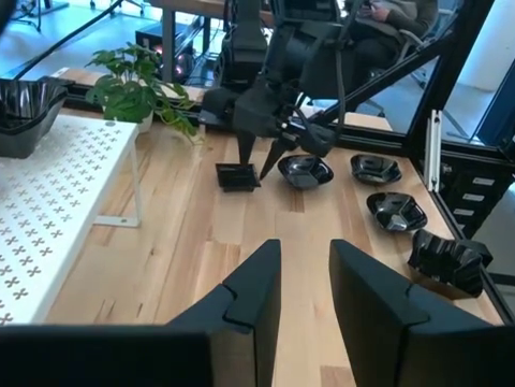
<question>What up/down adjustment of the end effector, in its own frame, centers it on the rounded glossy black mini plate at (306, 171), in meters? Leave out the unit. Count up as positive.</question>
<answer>-0.09</answer>
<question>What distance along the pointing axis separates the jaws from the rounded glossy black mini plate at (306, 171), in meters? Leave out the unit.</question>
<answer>0.43</answer>
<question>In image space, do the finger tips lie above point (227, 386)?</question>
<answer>yes</answer>
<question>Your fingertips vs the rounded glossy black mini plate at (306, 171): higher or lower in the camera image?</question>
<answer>lower</answer>
